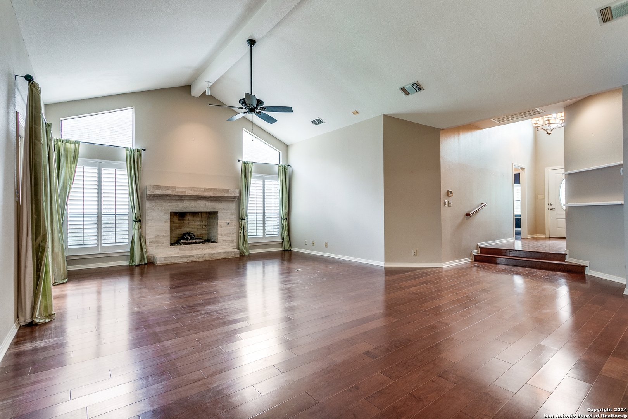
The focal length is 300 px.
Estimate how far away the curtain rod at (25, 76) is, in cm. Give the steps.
Edges: (14, 78), (33, 78)
Actual size ≈ 18.7 cm
Apparent size = 33 − 14 = 19 px
Depth = focal length × actual size / apparent size = 300 × 18.7 / 19 = 295.3 cm
